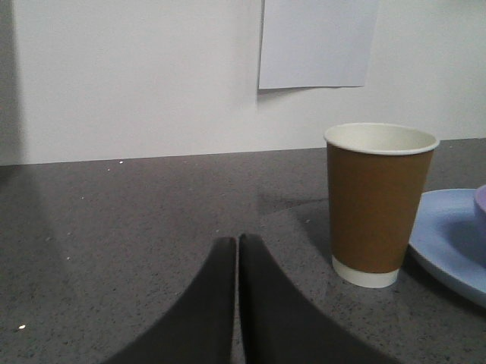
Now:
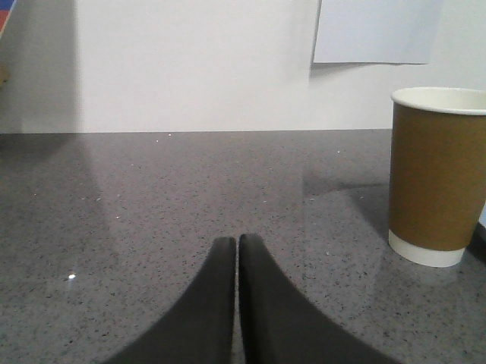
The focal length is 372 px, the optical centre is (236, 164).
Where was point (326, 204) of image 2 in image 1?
[276, 230]
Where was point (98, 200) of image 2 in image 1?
[47, 240]
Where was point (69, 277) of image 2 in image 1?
[19, 327]
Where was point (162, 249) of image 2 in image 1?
[115, 290]
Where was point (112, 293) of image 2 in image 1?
[65, 342]
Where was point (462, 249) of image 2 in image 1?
[397, 270]
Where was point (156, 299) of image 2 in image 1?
[110, 346]
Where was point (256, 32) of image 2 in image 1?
[204, 59]
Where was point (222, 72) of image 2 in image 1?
[172, 98]
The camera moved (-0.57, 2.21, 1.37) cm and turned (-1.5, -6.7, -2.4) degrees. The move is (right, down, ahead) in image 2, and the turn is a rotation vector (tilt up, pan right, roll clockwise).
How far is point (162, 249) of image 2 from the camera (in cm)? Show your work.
Same point in image 1: (115, 290)
Lens distortion: small
Without the rotation = (115, 290) rotated by (1.5, 6.7, 2.4) degrees = (158, 271)
Disparity in y = 271 - 249 = 22 px
Pixels from centre = 271 - 164 = 107 px
Depth = (focal length * move down - pixels from centre * move ahead) / disparity = (372 * 2.21 - 107 * 1.37) / 22 = (822.12 - 146.59) / 22 = 675.53 / 22 = 30.7 cm
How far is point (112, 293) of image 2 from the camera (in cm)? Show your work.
Same point in image 1: (65, 342)
Lens distortion: small
Without the rotation = (65, 342) rotated by (1.5, 6.7, 2.4) degrees = (110, 316)
Disparity in y = 316 - 293 = 23 px
Pixels from centre = 316 - 164 = 152 px
Depth = (focal length * move down - pixels from centre * move ahead) / disparity = (372 * 2.21 - 152 * 1.37) / 23 = (822.12 - 208.24) / 23 = 613.88 / 23 = 26.7 cm
